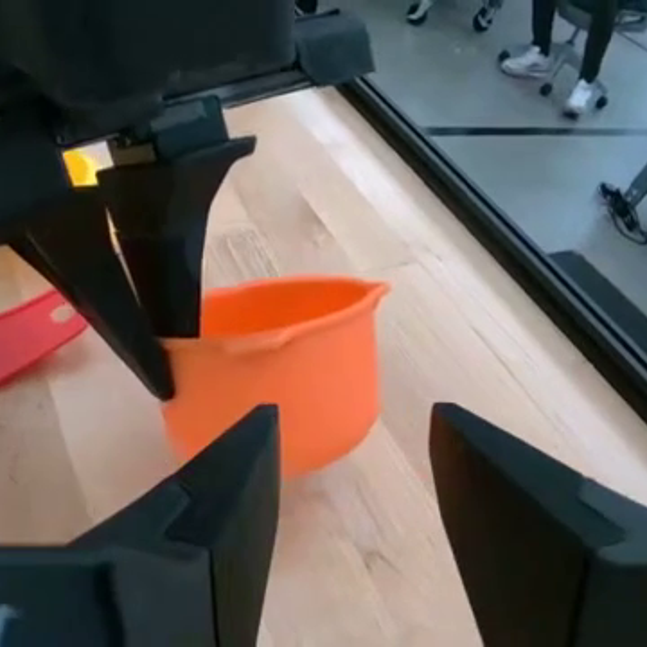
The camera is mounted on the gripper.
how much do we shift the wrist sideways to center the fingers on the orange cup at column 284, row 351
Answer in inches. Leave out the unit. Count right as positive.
-0.6

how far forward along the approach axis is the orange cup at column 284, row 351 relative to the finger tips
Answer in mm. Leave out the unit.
62

